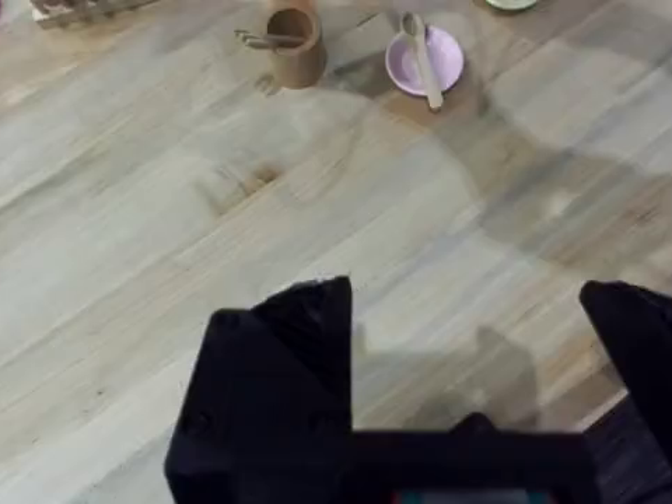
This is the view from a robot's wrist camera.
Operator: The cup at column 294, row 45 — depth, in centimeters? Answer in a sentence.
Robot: From the viewpoint of this photo, the cup at column 294, row 45 is 51.4 cm away.
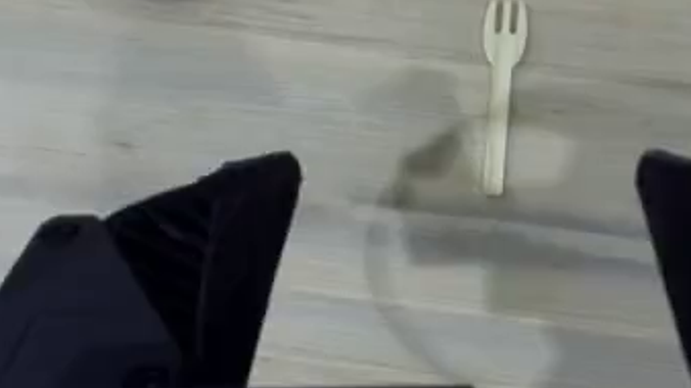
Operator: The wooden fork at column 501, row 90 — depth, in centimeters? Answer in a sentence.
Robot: From the viewpoint of this photo, the wooden fork at column 501, row 90 is 41.7 cm away.
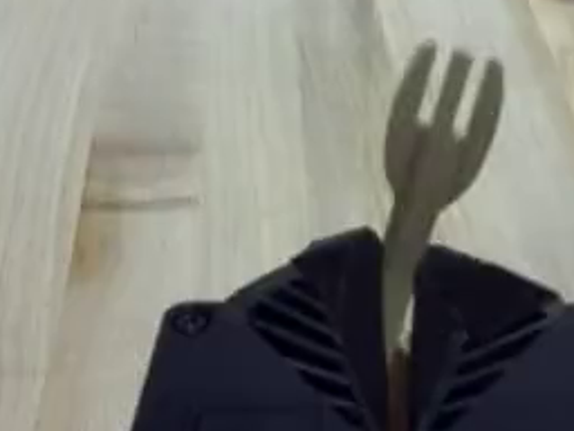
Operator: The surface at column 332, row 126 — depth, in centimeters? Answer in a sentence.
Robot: From the viewpoint of this photo, the surface at column 332, row 126 is 38.0 cm away.
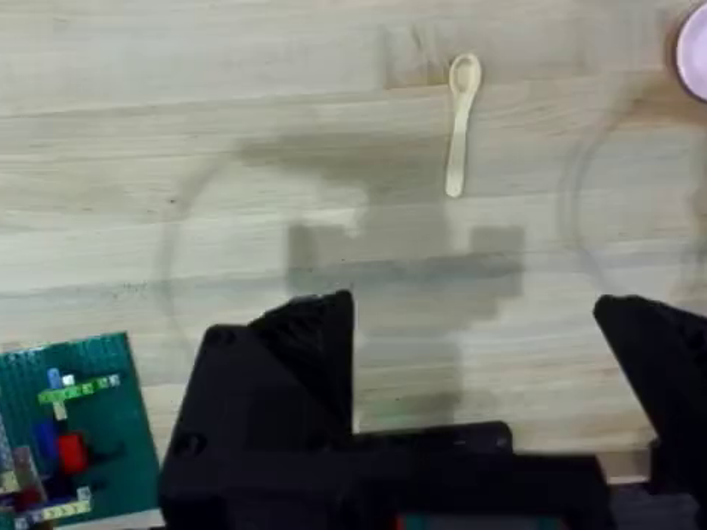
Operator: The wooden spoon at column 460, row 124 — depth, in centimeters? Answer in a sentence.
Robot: From the viewpoint of this photo, the wooden spoon at column 460, row 124 is 42.9 cm away.
